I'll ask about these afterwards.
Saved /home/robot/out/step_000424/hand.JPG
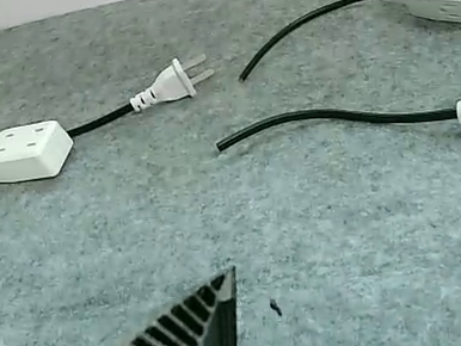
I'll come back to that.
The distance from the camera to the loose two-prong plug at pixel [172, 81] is 14.6 inches.
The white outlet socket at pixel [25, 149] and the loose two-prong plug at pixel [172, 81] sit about 4.0 inches from each other.
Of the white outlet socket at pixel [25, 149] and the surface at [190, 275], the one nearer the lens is the surface at [190, 275].
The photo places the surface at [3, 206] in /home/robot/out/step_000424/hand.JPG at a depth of 13.7 inches.
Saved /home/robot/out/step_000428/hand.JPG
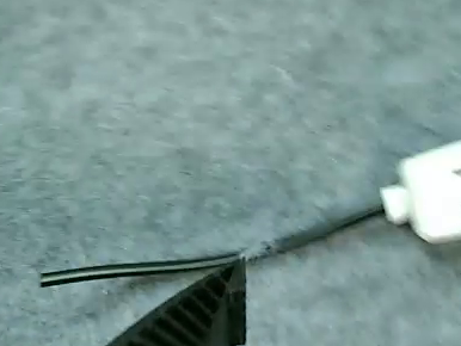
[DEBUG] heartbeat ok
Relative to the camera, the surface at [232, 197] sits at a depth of 7.8 inches.
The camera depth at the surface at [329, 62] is 7.4 inches.
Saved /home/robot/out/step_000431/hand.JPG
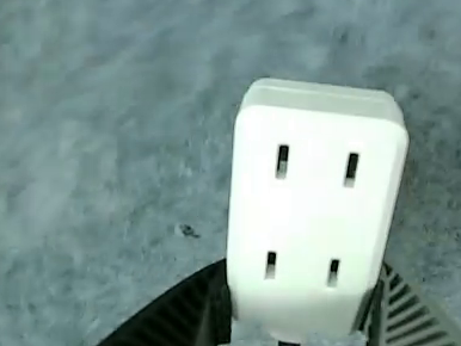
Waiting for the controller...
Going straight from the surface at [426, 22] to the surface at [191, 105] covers 2.3 inches.
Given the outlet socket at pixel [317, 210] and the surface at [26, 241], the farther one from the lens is the surface at [26, 241].
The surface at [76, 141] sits 5.4 inches from the camera.
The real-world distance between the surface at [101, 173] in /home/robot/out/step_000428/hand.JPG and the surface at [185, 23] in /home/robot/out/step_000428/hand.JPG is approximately 2.5 inches.
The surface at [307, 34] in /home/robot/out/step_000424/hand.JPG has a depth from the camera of 15.1 inches.
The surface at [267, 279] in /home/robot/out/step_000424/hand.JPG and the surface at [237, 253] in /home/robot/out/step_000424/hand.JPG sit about 0.9 inches from each other.
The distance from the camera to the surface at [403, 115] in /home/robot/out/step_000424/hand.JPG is 11.3 inches.
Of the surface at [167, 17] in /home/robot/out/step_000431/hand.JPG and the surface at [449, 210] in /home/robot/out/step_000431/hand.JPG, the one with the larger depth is the surface at [449, 210] in /home/robot/out/step_000431/hand.JPG.
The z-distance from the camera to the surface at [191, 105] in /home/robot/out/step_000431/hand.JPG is 5.2 inches.
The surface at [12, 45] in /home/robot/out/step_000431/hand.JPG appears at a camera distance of 4.9 inches.
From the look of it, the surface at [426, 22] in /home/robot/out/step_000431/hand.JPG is 5.0 inches from the camera.
